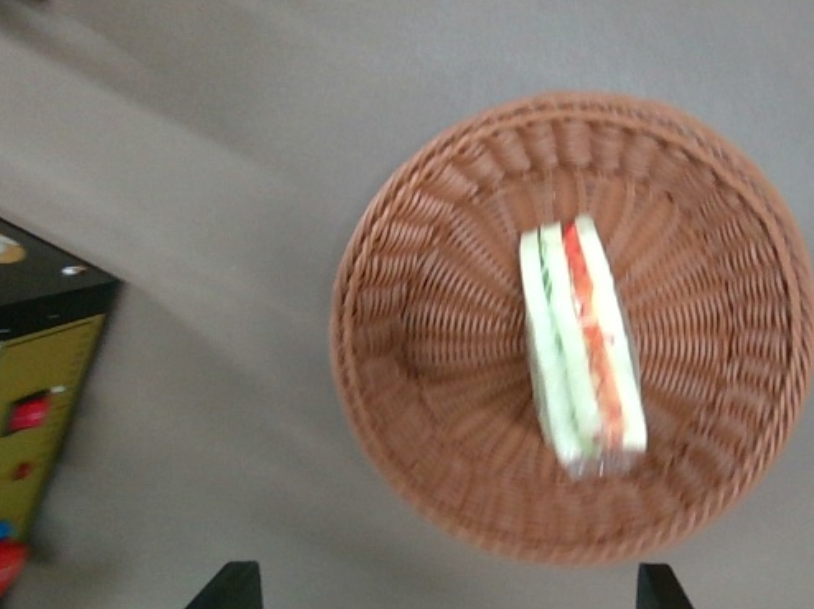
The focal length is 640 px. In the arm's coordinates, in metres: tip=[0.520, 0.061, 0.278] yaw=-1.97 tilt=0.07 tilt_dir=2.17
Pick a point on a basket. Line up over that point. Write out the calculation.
Basket: at (465, 334)
Going straight down, the gripper lands at: (496, 354)
Gap right in the picture: about -0.021 m
Gap up in the picture: about 0.014 m
Picture right, in the arm's axes = (cos(yaw), sin(yaw)) = (cos(-1.97), sin(-1.97)) = (-0.389, -0.921)
Picture up, in the arm's axes = (-sin(yaw), cos(yaw)) = (0.921, -0.389)
Move = gap right * picture right + gap up * picture up = -0.021 * (-0.389, -0.921) + 0.014 * (0.921, -0.389) = (0.021, 0.014) m
New position = tip + move = (0.520, 0.061) + (0.021, 0.014) = (0.541, 0.075) m
Length of the move = sqrt(0.021^2 + 0.014^2) = 0.025 m
Lined up already (within 0.02 m)? 0.025 >= 0.02, so no
